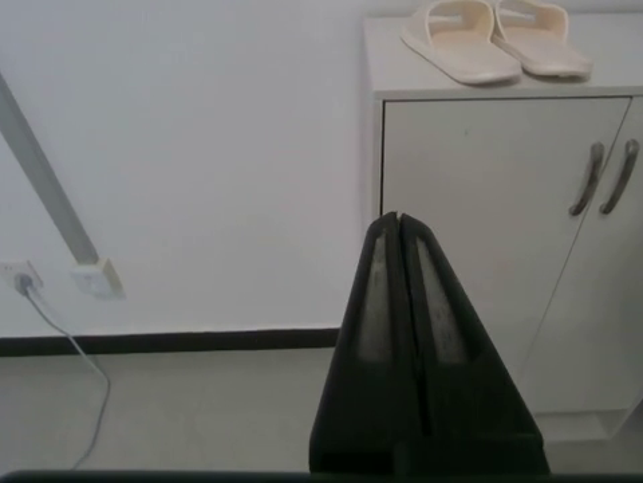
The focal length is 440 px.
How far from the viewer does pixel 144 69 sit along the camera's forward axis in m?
0.599

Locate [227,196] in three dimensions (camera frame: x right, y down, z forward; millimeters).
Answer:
(-150, -71, 716)

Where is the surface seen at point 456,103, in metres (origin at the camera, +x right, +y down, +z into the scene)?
(0.112, -0.115, 0.362)

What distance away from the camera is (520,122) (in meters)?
0.371

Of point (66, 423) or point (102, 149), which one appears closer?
point (102, 149)

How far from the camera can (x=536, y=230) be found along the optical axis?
1.467ft

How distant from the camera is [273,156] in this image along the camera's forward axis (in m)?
0.672

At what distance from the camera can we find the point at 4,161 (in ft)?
2.255

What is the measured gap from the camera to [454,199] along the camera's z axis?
42.2 cm

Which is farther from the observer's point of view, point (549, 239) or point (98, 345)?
point (98, 345)

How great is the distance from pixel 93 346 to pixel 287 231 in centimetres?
50.5

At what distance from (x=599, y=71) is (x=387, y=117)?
204 mm

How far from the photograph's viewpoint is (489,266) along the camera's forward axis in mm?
480

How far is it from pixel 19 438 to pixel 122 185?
525 millimetres

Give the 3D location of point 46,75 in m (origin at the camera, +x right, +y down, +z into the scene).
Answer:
(-0.359, -0.216, 0.609)

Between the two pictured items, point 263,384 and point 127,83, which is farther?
point 263,384

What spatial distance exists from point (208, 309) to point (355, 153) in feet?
1.440

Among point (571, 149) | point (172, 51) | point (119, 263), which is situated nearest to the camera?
point (571, 149)

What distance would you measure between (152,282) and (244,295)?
0.167 m

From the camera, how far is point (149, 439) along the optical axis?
825mm

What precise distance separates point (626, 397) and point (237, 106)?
2.448ft

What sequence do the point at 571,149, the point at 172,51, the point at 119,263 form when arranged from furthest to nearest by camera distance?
the point at 119,263 > the point at 172,51 > the point at 571,149

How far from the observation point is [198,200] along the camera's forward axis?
723 mm
